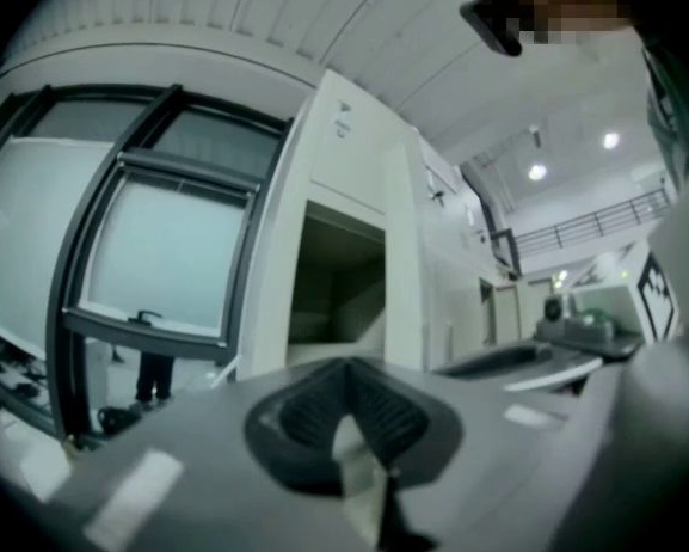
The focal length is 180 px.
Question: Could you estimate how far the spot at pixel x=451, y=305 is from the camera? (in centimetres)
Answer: I'd say 36.2 centimetres.

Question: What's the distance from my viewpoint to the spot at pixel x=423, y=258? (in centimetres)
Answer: Estimated at 32.8 centimetres.

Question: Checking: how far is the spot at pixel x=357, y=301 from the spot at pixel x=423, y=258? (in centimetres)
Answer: Just about 26.0 centimetres.

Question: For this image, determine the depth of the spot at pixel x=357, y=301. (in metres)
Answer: That's 0.535 metres.

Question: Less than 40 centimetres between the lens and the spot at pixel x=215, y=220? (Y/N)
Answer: N.

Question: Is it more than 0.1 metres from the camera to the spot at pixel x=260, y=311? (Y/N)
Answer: Y.

